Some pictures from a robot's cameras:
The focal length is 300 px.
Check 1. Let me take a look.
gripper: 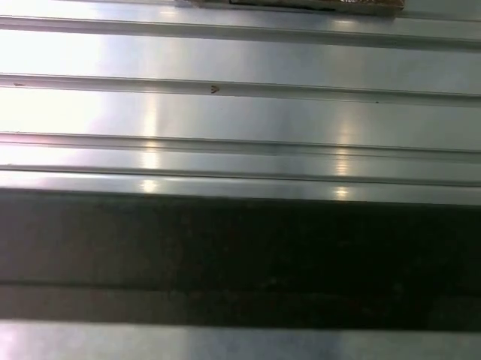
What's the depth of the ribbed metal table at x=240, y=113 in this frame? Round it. 8 in
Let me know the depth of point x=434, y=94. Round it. 8 in
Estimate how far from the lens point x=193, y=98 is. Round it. 8 in
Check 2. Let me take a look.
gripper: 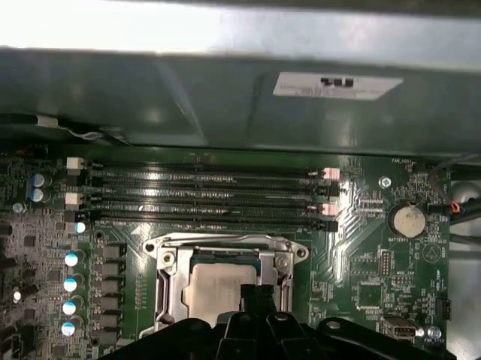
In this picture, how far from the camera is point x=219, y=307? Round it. 7 in
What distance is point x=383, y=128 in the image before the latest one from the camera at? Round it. 8 in
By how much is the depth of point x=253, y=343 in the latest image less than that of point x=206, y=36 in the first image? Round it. 4 in
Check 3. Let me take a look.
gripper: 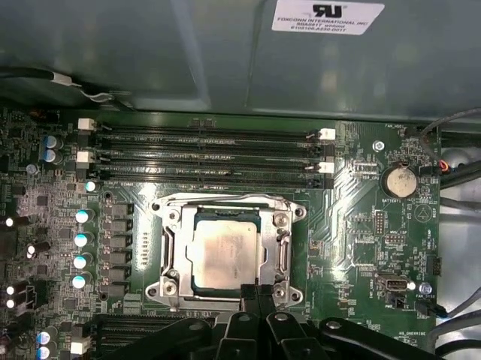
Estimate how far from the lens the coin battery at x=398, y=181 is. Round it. 8 in
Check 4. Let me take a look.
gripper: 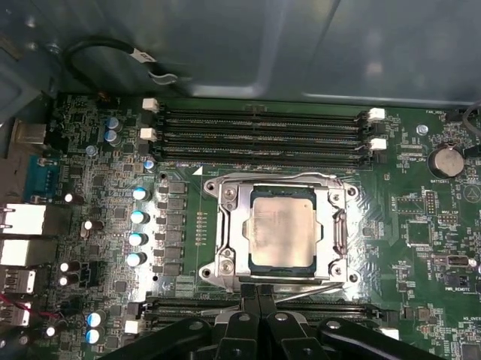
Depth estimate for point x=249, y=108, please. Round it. 8 in
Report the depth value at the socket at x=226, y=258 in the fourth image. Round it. 7 in
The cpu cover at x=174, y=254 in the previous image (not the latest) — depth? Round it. 7 in
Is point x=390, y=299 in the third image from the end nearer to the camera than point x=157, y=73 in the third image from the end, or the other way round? point x=157, y=73 in the third image from the end
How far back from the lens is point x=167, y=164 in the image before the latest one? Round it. 8 in
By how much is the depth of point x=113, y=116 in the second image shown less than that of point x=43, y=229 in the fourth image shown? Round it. 1 in
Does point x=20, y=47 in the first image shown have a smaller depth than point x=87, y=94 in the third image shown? no
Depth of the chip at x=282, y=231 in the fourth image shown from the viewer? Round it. 7 in
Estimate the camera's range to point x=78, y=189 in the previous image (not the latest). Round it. 8 in
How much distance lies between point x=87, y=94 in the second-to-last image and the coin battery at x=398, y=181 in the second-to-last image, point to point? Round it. 8 in
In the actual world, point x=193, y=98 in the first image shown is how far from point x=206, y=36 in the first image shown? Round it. 2 in
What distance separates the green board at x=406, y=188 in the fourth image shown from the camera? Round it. 8 in
